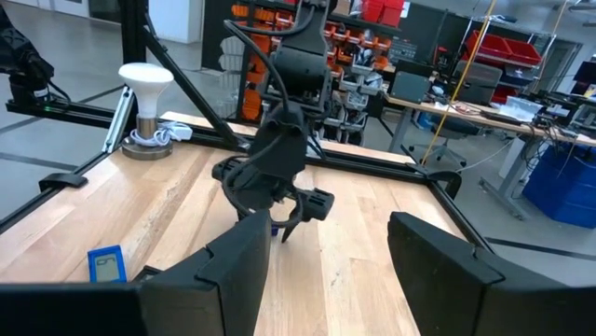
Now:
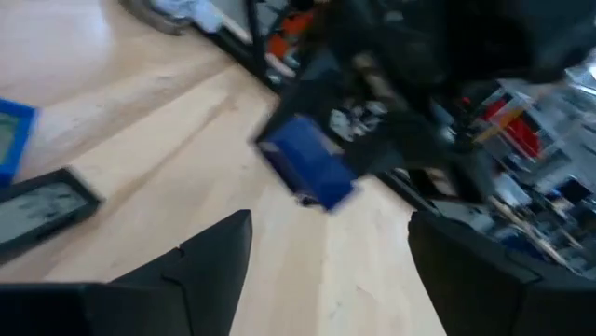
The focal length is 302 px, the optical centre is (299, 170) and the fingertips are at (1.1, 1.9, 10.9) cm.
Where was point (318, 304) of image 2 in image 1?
[322, 279]
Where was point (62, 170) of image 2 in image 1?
[144, 269]
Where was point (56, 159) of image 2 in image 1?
[139, 264]
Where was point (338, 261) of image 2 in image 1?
[332, 248]
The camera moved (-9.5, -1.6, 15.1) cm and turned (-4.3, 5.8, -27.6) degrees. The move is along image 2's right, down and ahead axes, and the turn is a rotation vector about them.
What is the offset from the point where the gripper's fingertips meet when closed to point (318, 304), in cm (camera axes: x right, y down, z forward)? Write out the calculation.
Same point in image 1: (322, 279)
Lens distortion: small
With the camera's turn undone = (322, 279) rotated by (4.3, -5.8, 27.6) degrees = (246, 246)
Shift in x = 246 - 318 = -72 px
Pixels from centre = 246 - 299 = -53 px
Depth = (focal length * move right - pixels from centre * move ahead) / shift = (302 * (-9.5) - (-53) * 15.1) / (-72) = (-2869 - (-800.3)) / (-72) = -2068.7 / (-72) = 28.7 cm
Right of the camera = (x - centre x) * depth / focal length = (318 - 299) * 28.7 / 302 = 1.8 cm
Down from the camera = (y - centre y) * depth / focal length = (304 - 170) * 28.7 / 302 = 12.7 cm
From the fingertips = (right, down, depth) - fingertips = (1.8, 12.7, 28.7) - (1.1, 1.9, 10.9) = (0.7, 10.8, 17.8) cm
If I closed now, would that point be between the fingertips? no
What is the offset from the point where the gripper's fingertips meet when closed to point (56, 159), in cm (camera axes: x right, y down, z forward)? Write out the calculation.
Same point in image 1: (139, 264)
Lens distortion: small
With the camera's turn undone = (139, 264) rotated by (4.3, -5.8, 27.6) degrees = (78, 150)
Shift in x = 78 - 56 = 22 px
Pixels from centre = 78 - 299 = -221 px
Depth = (focal length * move right - pixels from centre * move ahead) / shift = (302 * (-9.5) - (-221) * 15.1) / 22 = (-2869 - (-3337.1)) / 22 = 468.1 / 22 = 21.3 cm
Right of the camera: about -17.4 cm
Down from the camera: about -0.8 cm
From the fingertips = (right, down, depth) - fingertips = (-17.4, -0.8, 21.3) - (1.1, 1.9, 10.9) = (-18.5, -2.7, 10.4) cm
If I closed now, would that point be between the fingertips? no
